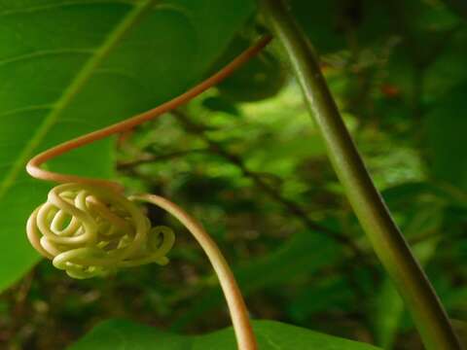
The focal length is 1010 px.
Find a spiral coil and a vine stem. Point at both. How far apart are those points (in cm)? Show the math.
Spiral coil: pixel (94, 232), depth ≈ 15.6 cm
Vine stem: pixel (131, 123), depth ≈ 17.3 cm
Difference in the image plane ≈ 1.8 cm
Depth difference = 17.3 - 15.6 = 1.7 cm
Straight-line distance = √(difference in the image plane² + depth difference²) = √(1.8² + 1.7²) = 2.5 cm
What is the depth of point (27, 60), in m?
0.183
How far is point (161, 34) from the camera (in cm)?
19.0
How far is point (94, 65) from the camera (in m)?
0.189
